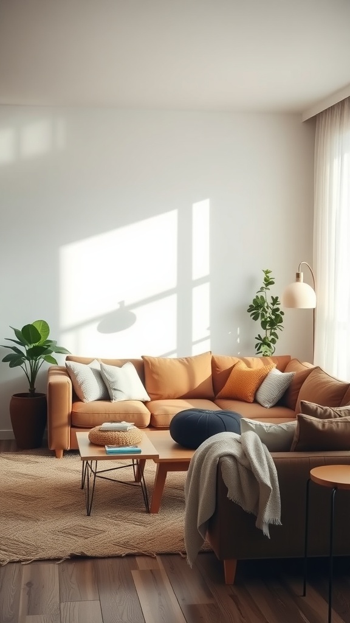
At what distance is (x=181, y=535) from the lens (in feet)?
12.6

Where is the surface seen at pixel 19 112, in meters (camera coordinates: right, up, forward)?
(-1.50, 1.91, 6.28)

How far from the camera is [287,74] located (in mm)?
5387

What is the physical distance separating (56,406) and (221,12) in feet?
10.8

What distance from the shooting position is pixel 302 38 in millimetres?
4543

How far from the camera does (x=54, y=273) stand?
21.0 ft

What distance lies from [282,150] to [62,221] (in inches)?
93.9

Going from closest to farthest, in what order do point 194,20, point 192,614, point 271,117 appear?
point 192,614 < point 194,20 < point 271,117

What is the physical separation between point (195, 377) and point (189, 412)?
1.84 m

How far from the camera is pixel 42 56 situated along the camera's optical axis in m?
4.99

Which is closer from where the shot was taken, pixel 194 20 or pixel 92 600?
pixel 92 600

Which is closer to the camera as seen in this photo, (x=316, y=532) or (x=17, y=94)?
(x=316, y=532)

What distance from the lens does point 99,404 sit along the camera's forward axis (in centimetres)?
562

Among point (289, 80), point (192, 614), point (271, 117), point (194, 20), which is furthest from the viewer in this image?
point (271, 117)

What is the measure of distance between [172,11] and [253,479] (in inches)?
114

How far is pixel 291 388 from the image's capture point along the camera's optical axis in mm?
5781

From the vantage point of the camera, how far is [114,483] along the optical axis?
4.86 meters

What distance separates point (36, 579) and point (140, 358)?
134 inches

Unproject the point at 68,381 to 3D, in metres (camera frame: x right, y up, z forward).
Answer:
(-0.90, -0.59, 5.54)

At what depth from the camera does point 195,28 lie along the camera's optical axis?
4379mm

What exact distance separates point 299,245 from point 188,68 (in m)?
2.39

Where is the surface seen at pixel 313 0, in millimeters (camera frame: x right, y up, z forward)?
(832, 1871, 3939)

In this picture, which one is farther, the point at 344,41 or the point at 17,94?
the point at 17,94
